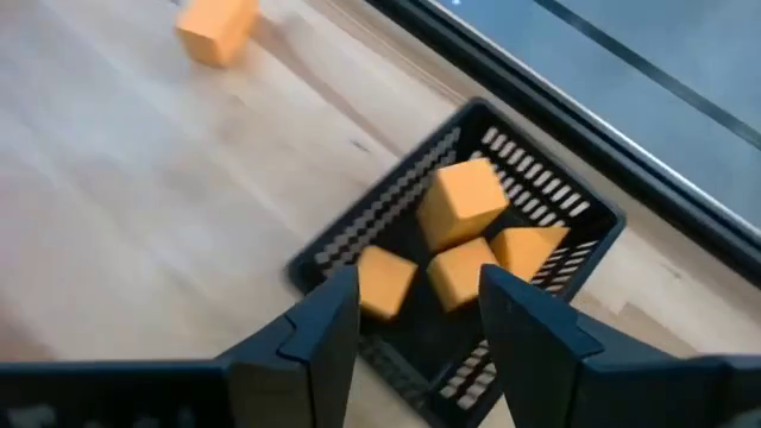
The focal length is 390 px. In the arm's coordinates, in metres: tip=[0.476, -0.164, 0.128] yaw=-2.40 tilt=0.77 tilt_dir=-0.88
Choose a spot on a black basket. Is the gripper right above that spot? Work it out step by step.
Black basket: pixel (423, 350)
Where the gripper would land: (393, 334)
Offset right in the image ≈ 0.018 m
Offset up in the image ≈ -0.008 m
Image right, in the arm's axes = (cos(yaw), sin(yaw)) = (cos(-2.40), sin(-2.40)) = (-0.737, -0.675)
Image up, in the arm's axes = (-sin(yaw), cos(yaw)) = (0.675, -0.737)
Move = offset right × image right + offset up × image up = 0.018 × (-0.737, -0.675) + (-0.008) × (0.675, -0.737) = (-0.019, -0.006) m
Target = tip + move = (0.476, -0.164) + (-0.019, -0.006) = (0.457, -0.170) m
Distance to move = √((-0.019)² + (-0.006)²) = 0.01992 m
Lined up (within 0.02 m)? 0.01992 < 0.02, so yes
